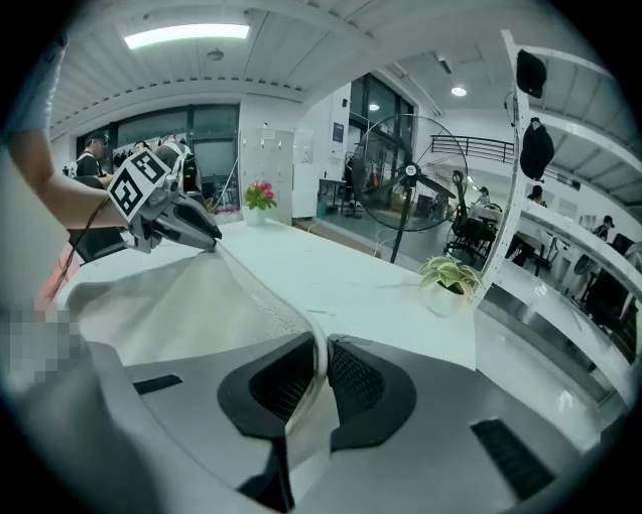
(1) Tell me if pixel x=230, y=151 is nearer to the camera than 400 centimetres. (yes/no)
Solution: yes
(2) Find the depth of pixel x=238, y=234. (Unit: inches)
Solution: 16.1
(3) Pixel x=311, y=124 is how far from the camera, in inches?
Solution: 103.0
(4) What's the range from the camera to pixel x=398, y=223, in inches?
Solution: 41.0
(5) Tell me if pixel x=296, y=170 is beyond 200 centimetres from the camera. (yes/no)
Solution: yes
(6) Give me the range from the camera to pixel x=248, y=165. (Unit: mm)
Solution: 2099
